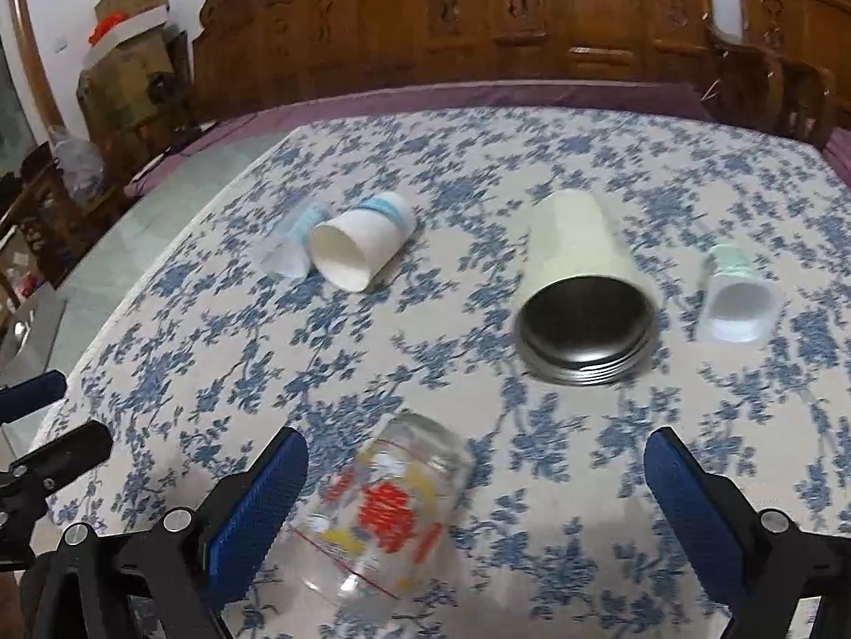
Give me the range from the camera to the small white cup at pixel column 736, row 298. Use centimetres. The small white cup at pixel column 736, row 298 sits about 25.3cm away.
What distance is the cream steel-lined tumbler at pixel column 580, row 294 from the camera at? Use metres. Depth: 0.276m.
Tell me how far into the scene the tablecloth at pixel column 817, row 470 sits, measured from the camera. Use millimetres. Close to 193mm.
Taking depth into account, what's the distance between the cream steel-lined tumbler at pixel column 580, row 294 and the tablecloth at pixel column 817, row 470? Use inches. Roughly 8.4in.
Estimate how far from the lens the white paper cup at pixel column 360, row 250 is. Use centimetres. I'd say 32.8cm.
